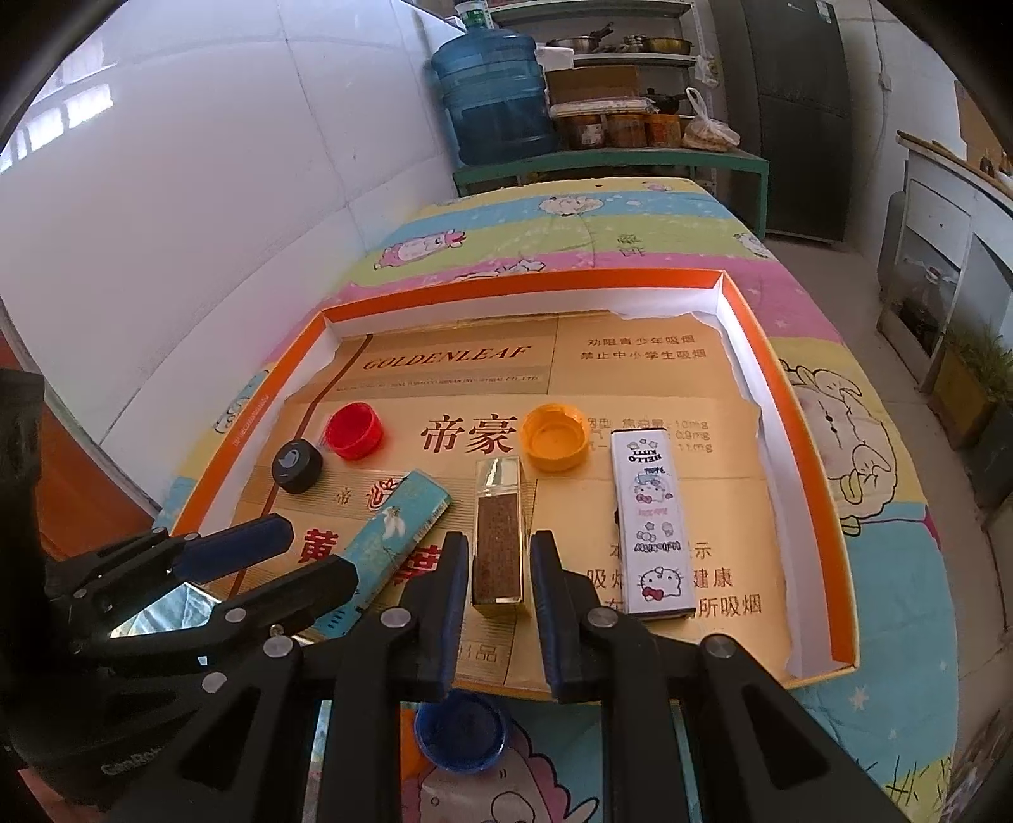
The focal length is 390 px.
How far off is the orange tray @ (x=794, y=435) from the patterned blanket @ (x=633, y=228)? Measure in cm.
31.6
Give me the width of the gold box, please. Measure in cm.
1.7
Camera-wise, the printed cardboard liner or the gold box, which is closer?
gold box
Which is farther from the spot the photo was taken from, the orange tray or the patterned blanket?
patterned blanket
